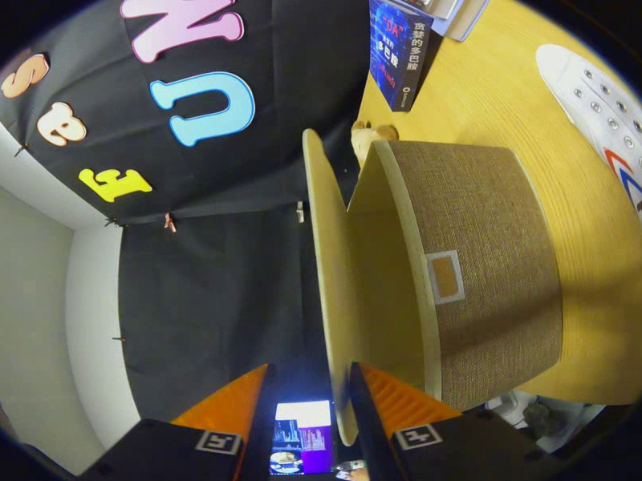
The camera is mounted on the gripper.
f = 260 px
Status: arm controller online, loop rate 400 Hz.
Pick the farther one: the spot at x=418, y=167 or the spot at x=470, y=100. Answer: The spot at x=470, y=100.
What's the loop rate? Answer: 400 Hz
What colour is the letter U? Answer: The letter U is blue.
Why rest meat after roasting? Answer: Resting lets the juices settle back through the meat so it stays moist when cut.
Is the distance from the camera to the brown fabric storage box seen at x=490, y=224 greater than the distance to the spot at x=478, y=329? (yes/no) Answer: Yes.
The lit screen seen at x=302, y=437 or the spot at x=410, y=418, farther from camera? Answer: The lit screen seen at x=302, y=437.
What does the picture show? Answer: A gripper with black and orange fingers holds the edge of a woven brown box's lid on a wooden table, with a black cloth and colourful letters behind.
